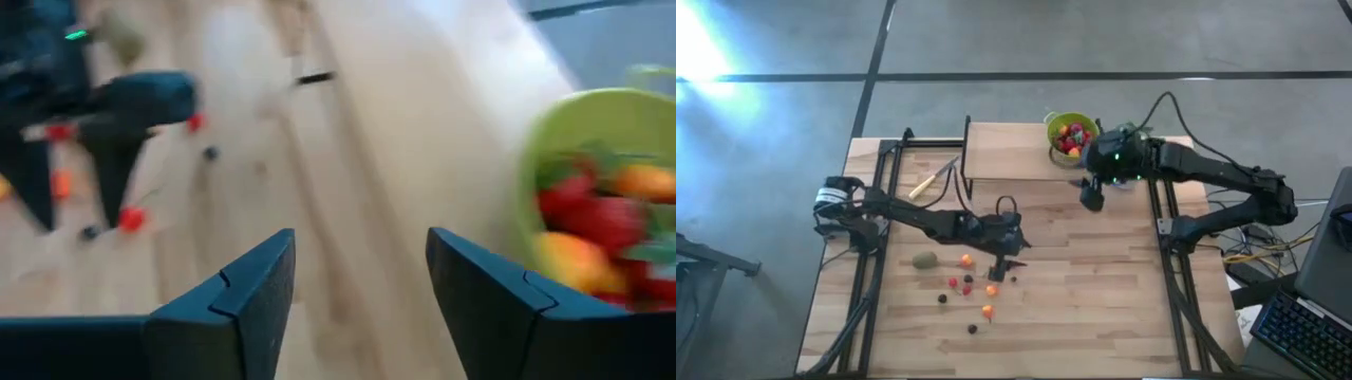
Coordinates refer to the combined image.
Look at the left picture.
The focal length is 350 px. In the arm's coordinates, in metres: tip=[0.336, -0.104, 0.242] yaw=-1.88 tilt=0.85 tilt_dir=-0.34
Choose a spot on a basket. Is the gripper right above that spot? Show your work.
Basket: pixel (591, 137)
Spot straight below the gripper: (339, 330)
Offset right in the picture ≈ 0.149 m
Offset up in the picture ≈ 0.092 m
Picture right, in the arm's axes = (cos(yaw), sin(yaw)) = (cos(-1.88), sin(-1.88)) = (-0.304, -0.953)
Picture up, in the arm's axes = (-sin(yaw), cos(yaw)) = (0.953, -0.304)
Move = offset right * picture right + offset up * picture up = 0.149 * (-0.304, -0.953) + 0.092 * (0.953, -0.304) = (0.042, -0.170) m
Target = tip + move = (0.336, -0.104) + (0.042, -0.170) = (0.378, -0.274) m
Distance to move = sqrt(0.042^2 + (-0.170)^2) = 0.175 m
Lined up (within 0.02 m)? 0.175 >= 0.02, so no
